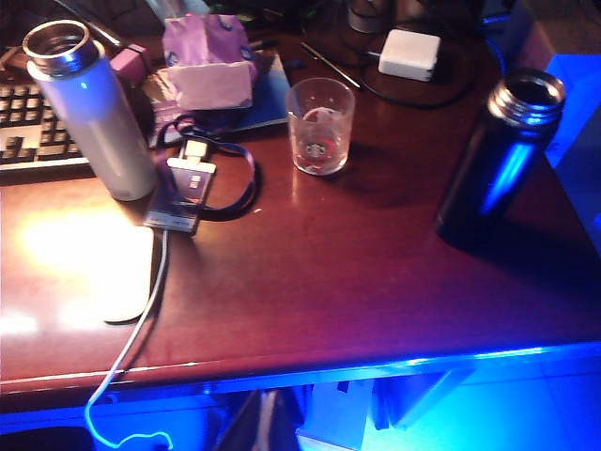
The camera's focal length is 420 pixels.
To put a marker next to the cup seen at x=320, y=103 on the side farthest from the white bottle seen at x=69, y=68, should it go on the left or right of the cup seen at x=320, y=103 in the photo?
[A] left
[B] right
B
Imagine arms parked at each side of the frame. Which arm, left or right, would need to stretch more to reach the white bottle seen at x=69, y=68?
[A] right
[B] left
A
